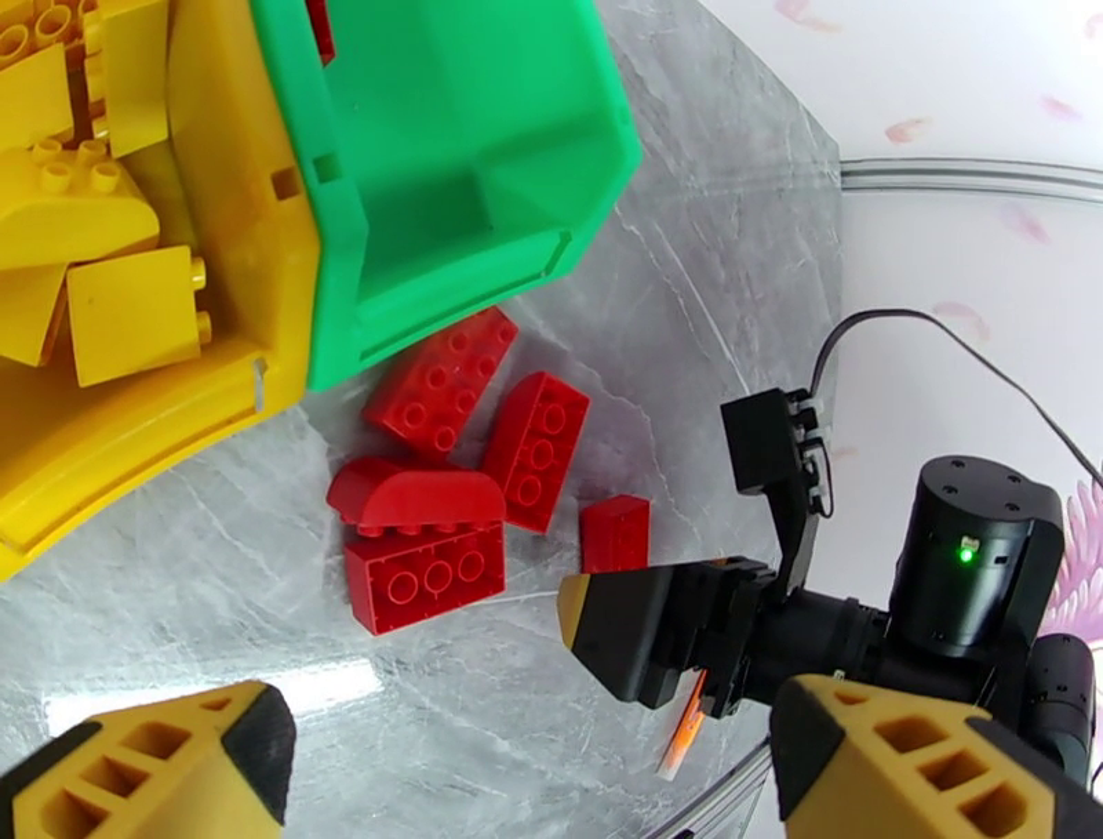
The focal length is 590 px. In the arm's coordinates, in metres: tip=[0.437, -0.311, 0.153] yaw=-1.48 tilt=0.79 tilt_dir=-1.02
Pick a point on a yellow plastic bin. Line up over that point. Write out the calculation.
Yellow plastic bin: pixel (77, 447)
Where the gripper would land: (275, 519)
Error right in the image: about -0.069 m
Error up in the image: about 0.040 m
Image right, in the arm's axes = (cos(yaw), sin(yaw)) = (cos(-1.48), sin(-1.48)) = (0.091, -0.996)
Image up, in the arm's axes = (-sin(yaw), cos(yaw)) = (0.996, 0.091)
Move = error right * image right + error up * image up = -0.069 * (0.091, -0.996) + 0.040 * (0.996, 0.091) = (0.034, 0.072) m
Target = tip + move = (0.437, -0.311) + (0.034, 0.072) = (0.471, -0.239) m
Distance to move = sqrt(0.034^2 + 0.072^2) = 0.080 m
Lined up already (within 0.02 m)? 0.080 >= 0.02, so no
